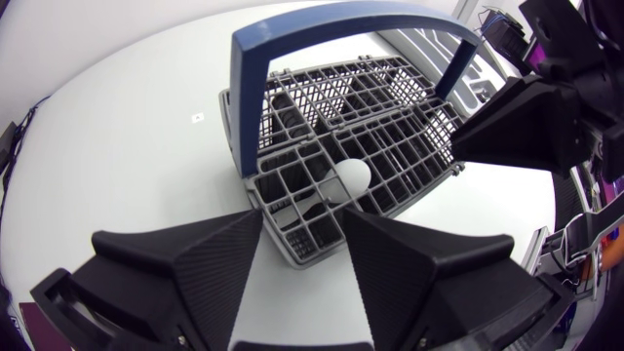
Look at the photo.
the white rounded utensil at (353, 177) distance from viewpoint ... 0.140 metres
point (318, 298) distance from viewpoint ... 0.201 metres
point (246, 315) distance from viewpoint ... 0.183 metres
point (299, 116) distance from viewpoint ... 0.163 metres
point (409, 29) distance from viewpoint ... 0.469 metres
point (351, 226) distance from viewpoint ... 0.101 metres
